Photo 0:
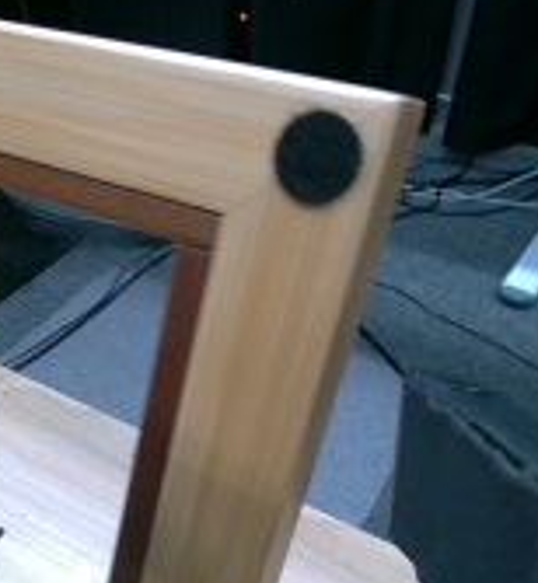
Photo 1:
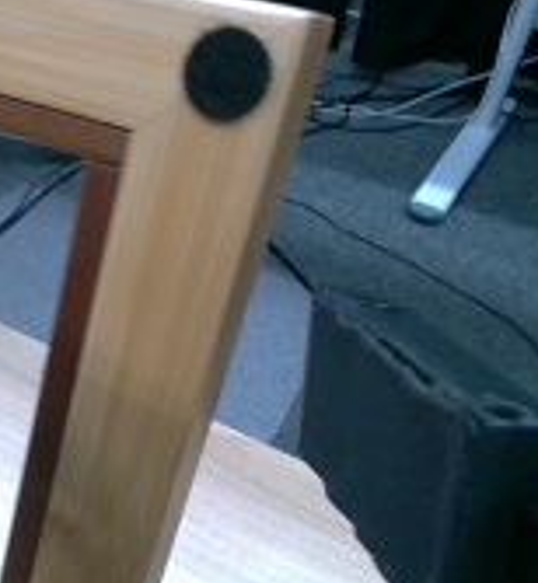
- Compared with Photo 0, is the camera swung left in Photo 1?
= no
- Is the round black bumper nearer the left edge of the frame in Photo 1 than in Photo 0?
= yes
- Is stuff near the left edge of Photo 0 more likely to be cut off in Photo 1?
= yes
